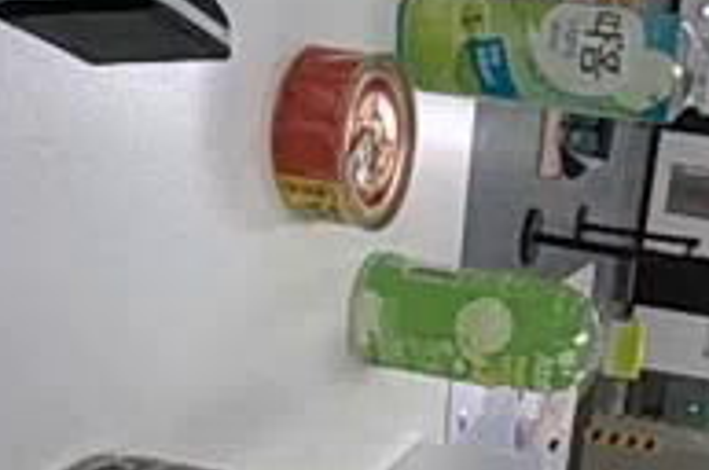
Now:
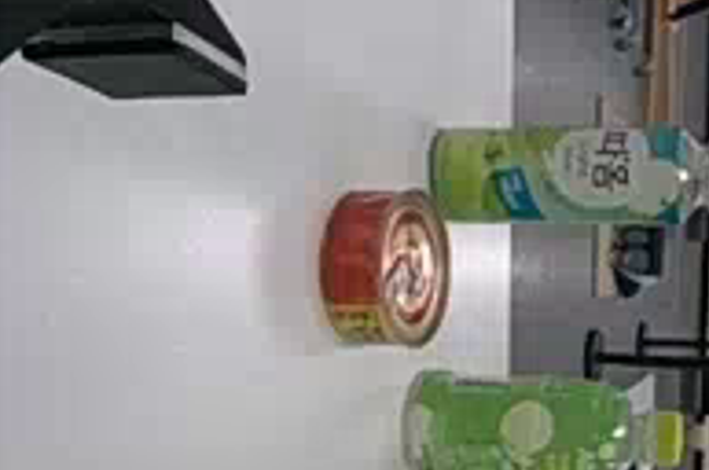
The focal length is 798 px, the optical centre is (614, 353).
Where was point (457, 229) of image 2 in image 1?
[423, 100]
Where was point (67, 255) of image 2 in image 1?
out of view
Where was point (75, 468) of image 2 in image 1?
out of view
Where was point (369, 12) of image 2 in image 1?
out of view
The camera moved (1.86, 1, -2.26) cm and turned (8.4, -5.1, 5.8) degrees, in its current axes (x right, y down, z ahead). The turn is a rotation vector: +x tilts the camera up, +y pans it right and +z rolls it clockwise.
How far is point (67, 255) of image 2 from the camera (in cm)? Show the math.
Match in image 1: out of view, so can't triangulate
Depth ≈ 22.1 cm
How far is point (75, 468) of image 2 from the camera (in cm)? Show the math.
Match in image 1: out of view, so can't triangulate
Depth ≈ 22.6 cm
